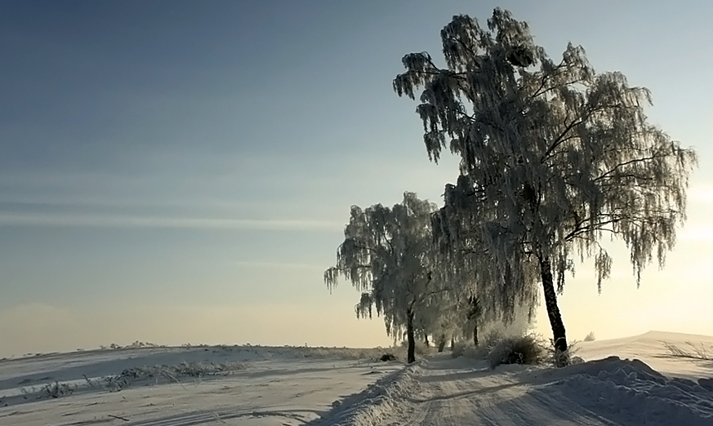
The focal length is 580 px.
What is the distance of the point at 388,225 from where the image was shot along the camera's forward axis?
34.3m

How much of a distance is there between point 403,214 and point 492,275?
1479 cm

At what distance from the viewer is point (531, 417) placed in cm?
924

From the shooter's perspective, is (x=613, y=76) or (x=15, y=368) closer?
(x=613, y=76)

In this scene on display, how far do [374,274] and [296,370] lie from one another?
418 inches

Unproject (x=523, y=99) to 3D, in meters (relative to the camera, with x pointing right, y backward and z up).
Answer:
(5.86, -20.30, 3.98)

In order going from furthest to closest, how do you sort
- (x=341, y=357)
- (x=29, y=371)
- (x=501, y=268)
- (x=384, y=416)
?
(x=341, y=357) > (x=29, y=371) > (x=501, y=268) > (x=384, y=416)

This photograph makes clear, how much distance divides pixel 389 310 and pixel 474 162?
49.7 feet

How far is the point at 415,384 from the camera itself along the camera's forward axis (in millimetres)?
16346

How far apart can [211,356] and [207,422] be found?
28.4m

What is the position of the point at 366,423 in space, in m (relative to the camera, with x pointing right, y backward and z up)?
(0.15, -9.03, -3.27)

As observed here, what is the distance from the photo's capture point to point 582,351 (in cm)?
3067

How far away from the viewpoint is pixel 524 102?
20039 mm

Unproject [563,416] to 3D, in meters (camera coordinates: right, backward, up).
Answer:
(3.24, -9.07, -3.19)

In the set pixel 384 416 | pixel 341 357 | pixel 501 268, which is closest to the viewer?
pixel 384 416

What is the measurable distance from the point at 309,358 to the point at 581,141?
2388 centimetres

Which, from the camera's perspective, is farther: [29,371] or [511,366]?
[29,371]

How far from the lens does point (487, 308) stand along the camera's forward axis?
20.8 metres

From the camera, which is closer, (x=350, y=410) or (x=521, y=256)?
(x=350, y=410)

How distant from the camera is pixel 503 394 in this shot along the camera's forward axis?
12.7 metres

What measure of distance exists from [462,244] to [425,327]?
1581 cm

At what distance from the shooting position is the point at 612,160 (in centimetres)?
1928

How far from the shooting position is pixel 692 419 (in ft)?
25.2
